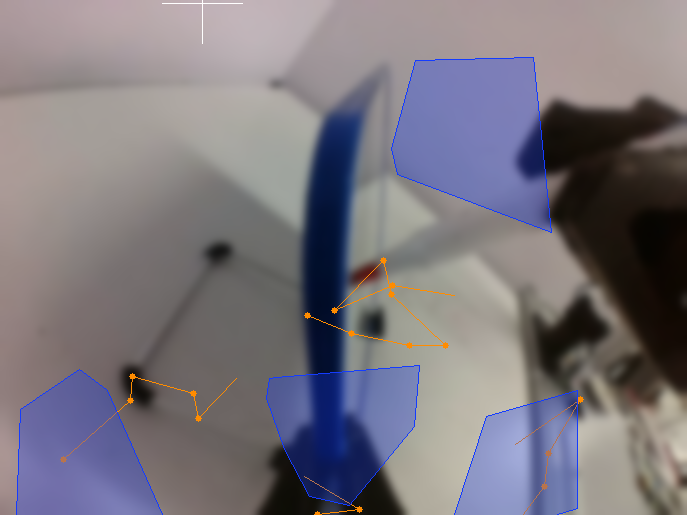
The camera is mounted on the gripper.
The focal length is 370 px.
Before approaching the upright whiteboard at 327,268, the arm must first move 0 cm left and 6 cm up.
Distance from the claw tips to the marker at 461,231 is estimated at 7 cm.
